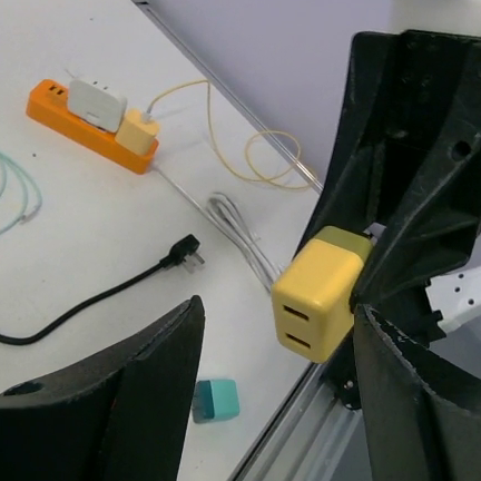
In an unmirrored copy of the camera image, which side of the yellow plug at pixel <311, 295> would the teal plug at pixel <216, 402> appear on: left or right?
left
If the photo is revealed on screen with an upward wipe, which of the teal plug at pixel <216, 402> or the black plug at pixel <184, 248> shows up first?
the teal plug
Suppose a coordinate system puts the yellow plug at pixel <311, 295> at a lower x than the teal plug at pixel <216, 402>. Toward which image side, right or left, does x increase?
left
With two side-by-side cameras at this spot, which would have the bigger pixel offset between views: the yellow plug at pixel <311, 295> or the teal plug at pixel <216, 402>?
the yellow plug
